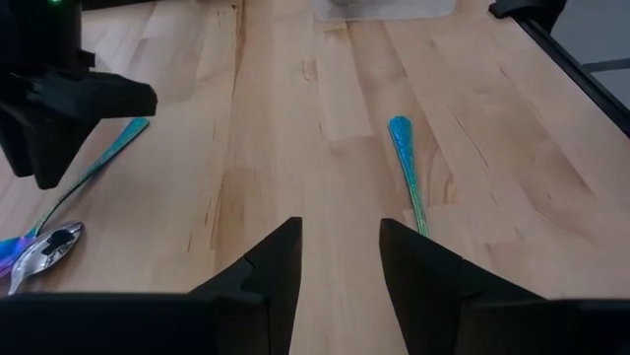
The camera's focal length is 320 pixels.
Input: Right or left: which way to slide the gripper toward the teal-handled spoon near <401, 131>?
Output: right
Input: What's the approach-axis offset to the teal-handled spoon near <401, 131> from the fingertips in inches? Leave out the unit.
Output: 7.2
